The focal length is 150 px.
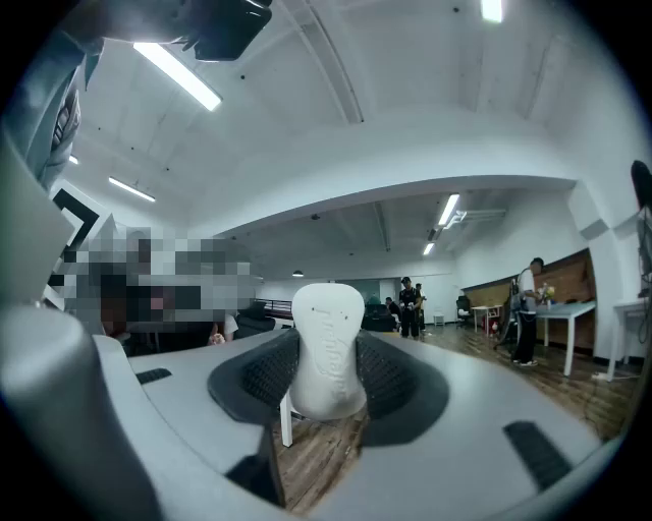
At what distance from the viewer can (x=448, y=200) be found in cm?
239.1

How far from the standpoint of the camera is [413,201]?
331.9 cm

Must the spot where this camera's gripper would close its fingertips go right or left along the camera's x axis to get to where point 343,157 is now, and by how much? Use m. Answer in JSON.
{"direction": "right", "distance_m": 0.214}

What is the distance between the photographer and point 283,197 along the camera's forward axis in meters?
1.915

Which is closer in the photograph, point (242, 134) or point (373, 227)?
point (242, 134)

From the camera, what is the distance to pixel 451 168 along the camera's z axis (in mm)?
1083

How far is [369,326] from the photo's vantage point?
213.2cm

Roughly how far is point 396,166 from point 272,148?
2256mm

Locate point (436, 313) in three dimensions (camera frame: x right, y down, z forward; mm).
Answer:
(4363, 2210, 5166)

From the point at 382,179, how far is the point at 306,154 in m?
1.265

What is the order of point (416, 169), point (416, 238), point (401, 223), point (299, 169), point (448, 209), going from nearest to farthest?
point (416, 169) → point (299, 169) → point (448, 209) → point (401, 223) → point (416, 238)

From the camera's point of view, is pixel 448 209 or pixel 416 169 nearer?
pixel 416 169

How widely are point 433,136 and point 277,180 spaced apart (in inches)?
82.24

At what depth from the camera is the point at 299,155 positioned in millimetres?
2020

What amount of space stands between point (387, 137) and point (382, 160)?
1.268 ft

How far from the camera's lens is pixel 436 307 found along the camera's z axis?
5.210 metres

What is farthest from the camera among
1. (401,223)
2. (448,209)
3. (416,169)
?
(401,223)

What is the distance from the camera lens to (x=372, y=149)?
151.0 centimetres

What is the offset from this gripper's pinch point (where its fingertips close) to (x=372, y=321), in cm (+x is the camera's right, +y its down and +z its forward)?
(67.6, 86.7, 200.8)

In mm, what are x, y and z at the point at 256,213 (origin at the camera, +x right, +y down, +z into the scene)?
(-1032, -664, 2094)

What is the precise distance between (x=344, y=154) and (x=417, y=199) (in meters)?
2.479

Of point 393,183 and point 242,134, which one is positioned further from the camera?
point 242,134

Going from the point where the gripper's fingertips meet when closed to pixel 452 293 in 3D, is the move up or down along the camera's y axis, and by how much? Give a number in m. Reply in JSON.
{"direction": "down", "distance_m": 1.338}

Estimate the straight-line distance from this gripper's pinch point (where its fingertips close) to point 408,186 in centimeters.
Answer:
160.1

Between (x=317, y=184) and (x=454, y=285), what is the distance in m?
6.443

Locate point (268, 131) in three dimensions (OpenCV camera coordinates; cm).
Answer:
(-98.6, -215.2, 208.3)

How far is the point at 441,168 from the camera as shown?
1128mm
